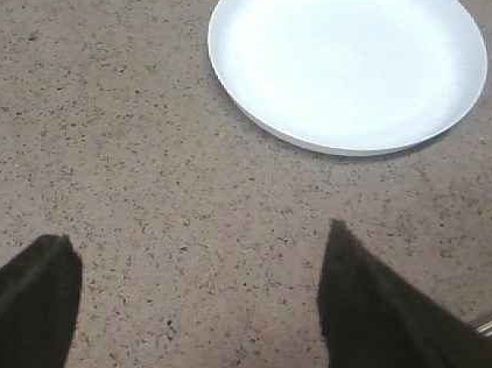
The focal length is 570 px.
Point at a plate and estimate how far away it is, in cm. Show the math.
Location: (345, 52)
Edges: (210, 54), (485, 54)
Size in pixels = 485 − 210 = 275 px
Physical size ≈ 18.1 cm
Depth = focal length × physical size / size in pixels = 570 × 18.1 / 275 = 37.5 cm
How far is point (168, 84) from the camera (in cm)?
38.8
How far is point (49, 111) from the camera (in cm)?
37.6
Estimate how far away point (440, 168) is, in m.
0.347
